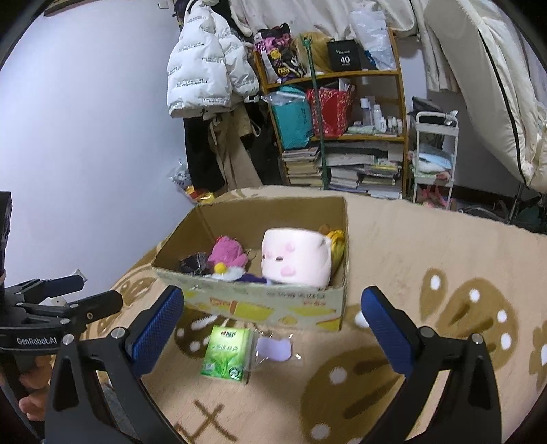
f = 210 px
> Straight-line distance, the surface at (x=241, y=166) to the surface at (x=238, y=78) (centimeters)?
50.9 cm
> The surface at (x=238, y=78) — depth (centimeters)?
81.6 cm
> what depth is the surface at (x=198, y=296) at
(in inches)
10.2 in
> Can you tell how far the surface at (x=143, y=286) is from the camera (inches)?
15.7 in
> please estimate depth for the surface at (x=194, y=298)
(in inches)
10.6 in
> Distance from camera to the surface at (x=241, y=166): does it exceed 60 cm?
yes
